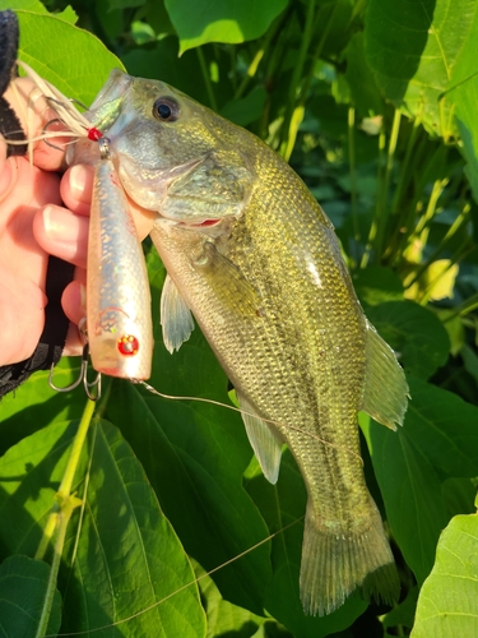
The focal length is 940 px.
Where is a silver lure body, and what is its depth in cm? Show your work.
Pixel: (117, 282)
Endpoints: (105, 152), (125, 377)
Apparent size = √((125 - 105)² + (377 - 152)²) = 226 px
Physical size ≈ 6.4 cm
Distance from the camera = focal length × physical size / apparent size = 940 × 6.4 / 226 = 26.6 cm
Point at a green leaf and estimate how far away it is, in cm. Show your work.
Pixel: (196, 459)
Endpoints: (148, 255), (255, 613)
Apparent size = √((255 - 148)² + (613 - 255)²) = 374 px
Physical size ≈ 14.0 cm
Distance from the camera = focal length × physical size / apparent size = 940 × 14.0 / 374 = 35.2 cm
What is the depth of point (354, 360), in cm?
31.6
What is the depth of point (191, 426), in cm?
35.1
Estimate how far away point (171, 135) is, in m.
0.299
